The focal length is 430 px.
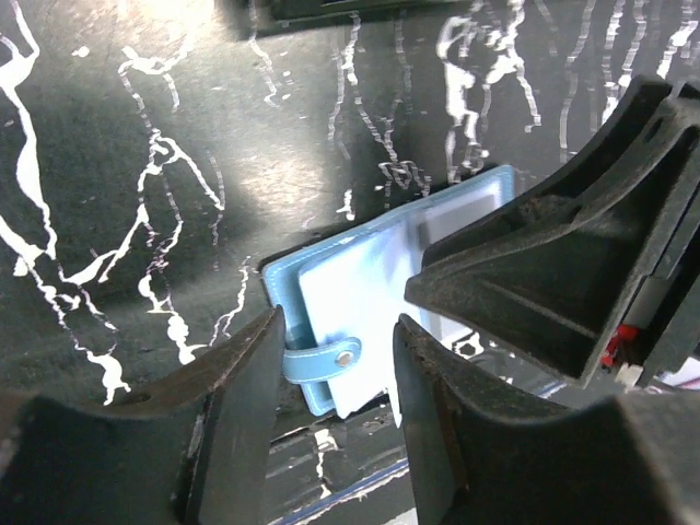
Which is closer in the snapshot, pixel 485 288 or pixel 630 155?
pixel 630 155

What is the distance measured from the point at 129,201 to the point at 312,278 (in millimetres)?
85

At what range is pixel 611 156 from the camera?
0.541 ft

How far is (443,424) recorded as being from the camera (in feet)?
0.24

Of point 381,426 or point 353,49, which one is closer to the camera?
point 353,49

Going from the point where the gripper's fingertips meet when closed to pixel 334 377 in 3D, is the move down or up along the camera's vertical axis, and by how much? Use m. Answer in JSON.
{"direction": "down", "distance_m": 0.040}

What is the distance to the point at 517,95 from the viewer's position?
0.24 meters

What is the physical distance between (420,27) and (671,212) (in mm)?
136

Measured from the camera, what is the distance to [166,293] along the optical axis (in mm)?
190

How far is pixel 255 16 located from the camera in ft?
0.55

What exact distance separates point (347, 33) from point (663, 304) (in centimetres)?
16.3

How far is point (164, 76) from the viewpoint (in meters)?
0.16

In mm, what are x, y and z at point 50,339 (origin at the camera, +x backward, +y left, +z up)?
(-175, 120, -31)

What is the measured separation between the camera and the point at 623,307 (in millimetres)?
145

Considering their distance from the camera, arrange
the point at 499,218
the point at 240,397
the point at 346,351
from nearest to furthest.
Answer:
1. the point at 240,397
2. the point at 499,218
3. the point at 346,351

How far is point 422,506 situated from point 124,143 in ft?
0.52

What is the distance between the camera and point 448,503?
0.232 ft

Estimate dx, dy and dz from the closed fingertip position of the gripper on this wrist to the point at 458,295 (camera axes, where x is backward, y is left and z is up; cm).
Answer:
(-3.3, -5.1, 0.6)

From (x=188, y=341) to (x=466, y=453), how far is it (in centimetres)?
17.0

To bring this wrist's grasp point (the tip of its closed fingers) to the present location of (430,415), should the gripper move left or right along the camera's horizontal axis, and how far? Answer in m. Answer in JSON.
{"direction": "right", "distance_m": 0.019}

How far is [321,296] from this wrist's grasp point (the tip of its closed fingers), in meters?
0.06

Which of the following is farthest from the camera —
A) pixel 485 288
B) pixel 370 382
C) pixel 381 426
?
pixel 381 426

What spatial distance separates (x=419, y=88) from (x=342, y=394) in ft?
0.55

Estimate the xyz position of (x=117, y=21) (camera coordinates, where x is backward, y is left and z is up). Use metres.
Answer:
(-0.148, 0.079, 0.085)

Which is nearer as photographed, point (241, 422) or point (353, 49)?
point (241, 422)

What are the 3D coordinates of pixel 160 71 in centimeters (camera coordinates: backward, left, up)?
(-15.9, 6.8, 7.3)

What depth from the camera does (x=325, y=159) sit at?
0.20m
